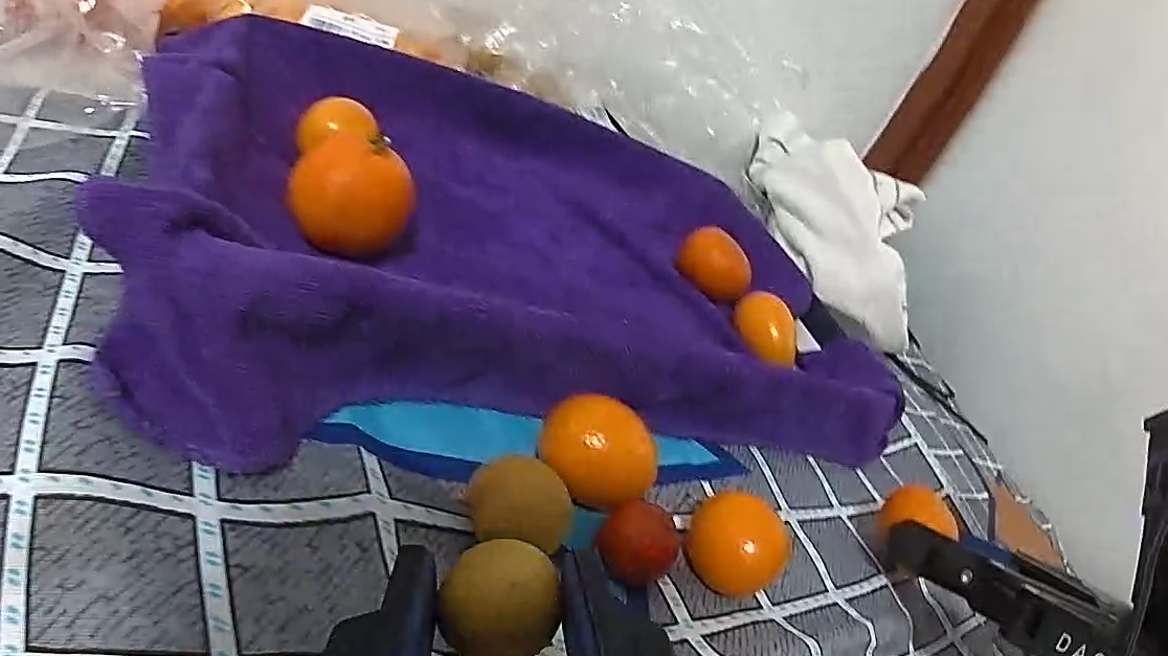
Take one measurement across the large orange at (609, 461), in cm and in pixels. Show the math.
Physical span ≈ 3.4 cm
Edges: (561, 403), (638, 496)
Span in the image = sqrt((638 - 561)^2 + (496 - 403)^2) = 121 px
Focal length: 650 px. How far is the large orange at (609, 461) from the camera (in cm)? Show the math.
Distance from the camera = focal length * physical span / span in the image = 650 * 3.4 / 121 = 18.3 cm
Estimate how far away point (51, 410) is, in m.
0.122
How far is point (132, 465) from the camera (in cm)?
12.6
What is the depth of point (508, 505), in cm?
14.9
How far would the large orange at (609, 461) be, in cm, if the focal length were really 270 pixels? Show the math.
Distance from the camera = focal length * physical span / span in the image = 270 * 3.4 / 121 = 7.6 cm
